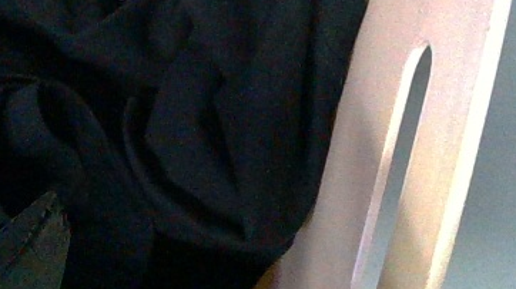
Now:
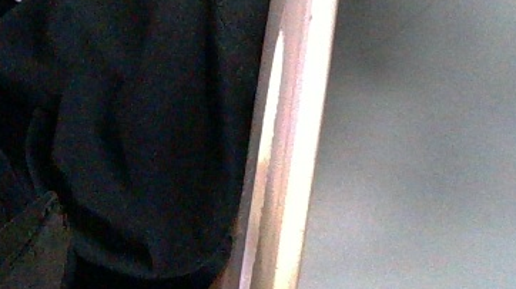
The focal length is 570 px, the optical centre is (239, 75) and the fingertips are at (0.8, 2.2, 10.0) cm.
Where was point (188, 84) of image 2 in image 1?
[287, 86]
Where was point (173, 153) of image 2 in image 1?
[271, 143]
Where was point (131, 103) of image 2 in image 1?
[234, 98]
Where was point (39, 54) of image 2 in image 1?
[141, 48]
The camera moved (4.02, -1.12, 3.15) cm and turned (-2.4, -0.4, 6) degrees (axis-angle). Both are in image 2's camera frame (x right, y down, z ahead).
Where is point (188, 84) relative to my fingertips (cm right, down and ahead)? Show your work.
In image 1: (287, 86)
Lens distortion: small
Corrected for the turn = (287, 86) rotated by (2.4, 0.4, -6) degrees = (291, 57)
Disparity in x = 291 − 188 = 103 px
Pixels from centre = 291 − 239 = 52 px
Depth = (focal length × move right − pixels from centre × move ahead) ÷ disparity = (570 × 4.02 − 52 × 3.15) ÷ 103 = (2291.4 − 163.8) ÷ 103 = 2127.6 ÷ 103 = 20.7 cm
Right of the camera = (x − centre x) × depth ÷ focal length = (188 − 239) × 20.7 ÷ 570 = -1.9 cm
Down from the camera = (y − centre y) × depth ÷ focal length = (84 − 75) × 20.7 ÷ 570 = 0.3 cm
Offset = (right, down, depth) − fingertips = (-1.9, 0.3, 20.7) − (0.8, 2.2, 10.0) = (-2.7, -1.9, 10.7) cm
Between the fingers? no
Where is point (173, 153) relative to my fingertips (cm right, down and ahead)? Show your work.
In image 1: (271, 143)
Lens distortion: small
Corrected for the turn = (271, 143) rotated by (2.4, 0.4, -6) degrees = (281, 115)
Disparity in x = 281 − 173 = 108 px
Pixels from centre = 281 − 239 = 42 px
Depth = (focal length × move right − pixels from centre × move ahead) ÷ disparity = (570 × 4.02 − 42 × 3.15) ÷ 108 = (2291.4 − 132.3) ÷ 108 = 2159.1 ÷ 108 = 20.0 cm
Right of the camera = (x − centre x) × depth ÷ focal length = (173 − 239) × 20.0 ÷ 570 = -2.3 cm
Down from the camera = (y − centre y) × depth ÷ focal length = (153 − 75) × 20.0 ÷ 570 = 2.7 cm
Offset = (right, down, depth) − fingertips = (-2.3, 2.7, 20.0) − (0.8, 2.2, 10.0) = (-3.1, 0.5, 10.0) cm
Between the fingers? no
